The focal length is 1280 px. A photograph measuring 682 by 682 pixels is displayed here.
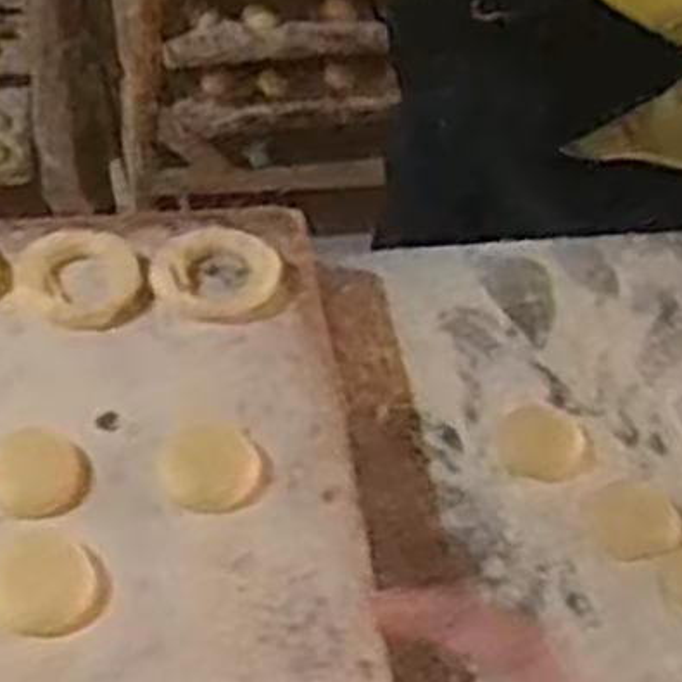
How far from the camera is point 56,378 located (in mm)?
646

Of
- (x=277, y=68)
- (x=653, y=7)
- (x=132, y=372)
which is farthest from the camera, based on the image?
(x=277, y=68)

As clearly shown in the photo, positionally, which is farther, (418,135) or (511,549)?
(418,135)

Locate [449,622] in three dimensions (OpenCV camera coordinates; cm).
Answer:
(3.2, 8.2, 37.1)

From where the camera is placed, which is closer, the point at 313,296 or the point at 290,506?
the point at 290,506

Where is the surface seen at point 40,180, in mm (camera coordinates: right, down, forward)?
(-426, -227, 1814)

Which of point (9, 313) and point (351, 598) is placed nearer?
point (351, 598)

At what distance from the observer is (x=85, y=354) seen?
0.658m

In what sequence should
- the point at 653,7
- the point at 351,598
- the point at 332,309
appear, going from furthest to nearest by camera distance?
the point at 653,7
the point at 332,309
the point at 351,598

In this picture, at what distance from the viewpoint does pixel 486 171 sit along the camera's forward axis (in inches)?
45.04

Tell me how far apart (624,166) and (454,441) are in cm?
43.9

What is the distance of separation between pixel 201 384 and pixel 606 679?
0.827 ft

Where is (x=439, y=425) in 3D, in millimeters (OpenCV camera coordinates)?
(56, 49, 735)

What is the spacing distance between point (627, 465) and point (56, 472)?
1.050 feet

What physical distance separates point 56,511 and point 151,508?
0.045 m

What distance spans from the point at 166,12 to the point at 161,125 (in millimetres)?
195

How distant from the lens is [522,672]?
36.5 cm

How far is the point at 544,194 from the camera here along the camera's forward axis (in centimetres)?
111.8

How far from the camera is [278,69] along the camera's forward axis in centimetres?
175.9

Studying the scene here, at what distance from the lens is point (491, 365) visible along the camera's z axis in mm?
769

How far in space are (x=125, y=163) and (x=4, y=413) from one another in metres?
1.291

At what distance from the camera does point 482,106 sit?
1.106 meters

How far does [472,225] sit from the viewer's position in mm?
1193
